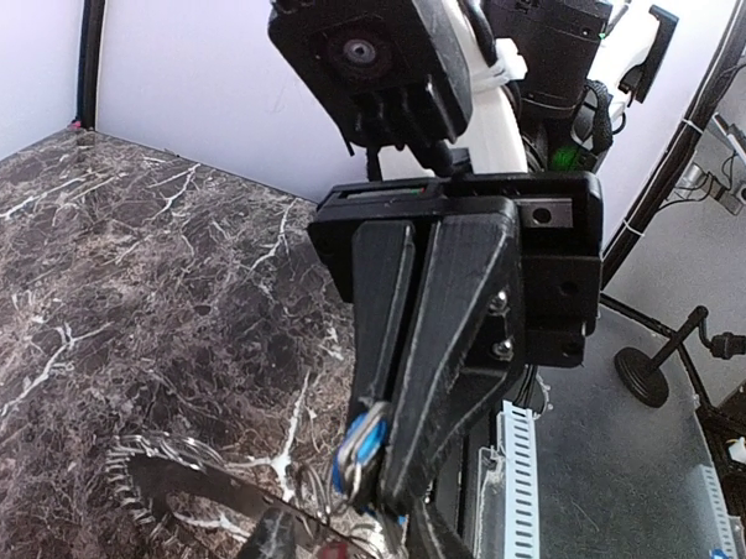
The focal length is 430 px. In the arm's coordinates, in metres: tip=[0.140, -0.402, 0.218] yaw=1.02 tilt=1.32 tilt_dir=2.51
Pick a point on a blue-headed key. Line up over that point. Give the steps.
Blue-headed key: at (365, 443)
Going straight down, the gripper lands: below the picture
Gap right in the picture ≈ -0.002 m
Gap up in the picture ≈ 0.014 m
Picture right, in the arm's axes = (cos(yaw), sin(yaw)) = (cos(1.02), sin(1.02)) = (0.523, 0.852)
Picture up, in the arm's axes = (-sin(yaw), cos(yaw)) = (-0.852, 0.523)
Move = gap right × picture right + gap up × picture up = -0.002 × (0.523, 0.852) + 0.014 × (-0.852, 0.523) = (-0.013, 0.006) m
Target = tip + move = (0.140, -0.402) + (-0.013, 0.006) = (0.127, -0.396) m
Distance to move = √((-0.013)² + 0.006²) = 0.014 m
Lined up before moving (within 0.02 m)? 0.014 < 0.02, so yes
